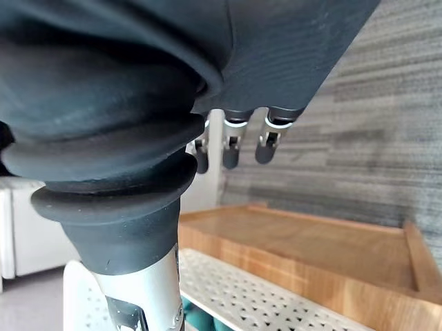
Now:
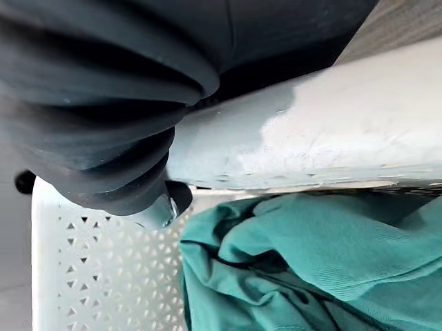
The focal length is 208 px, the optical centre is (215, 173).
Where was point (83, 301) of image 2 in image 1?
out of view
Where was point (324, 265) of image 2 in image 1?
out of view
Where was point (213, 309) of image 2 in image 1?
out of view
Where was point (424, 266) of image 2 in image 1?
out of view
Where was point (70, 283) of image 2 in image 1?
out of view
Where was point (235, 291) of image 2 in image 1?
out of view
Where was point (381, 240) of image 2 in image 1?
out of view
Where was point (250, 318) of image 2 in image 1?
out of view
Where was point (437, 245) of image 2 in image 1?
out of view
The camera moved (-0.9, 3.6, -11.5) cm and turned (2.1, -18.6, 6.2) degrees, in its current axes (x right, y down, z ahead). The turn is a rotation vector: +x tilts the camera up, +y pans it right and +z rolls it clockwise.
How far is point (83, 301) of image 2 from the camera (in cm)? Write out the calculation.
In image 1: out of view, so can't triangulate
Depth by eye ≈ 13.8 cm
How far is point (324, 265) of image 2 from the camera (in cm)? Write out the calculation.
In image 1: out of view, so can't triangulate
Depth by eye ≈ 9.2 cm
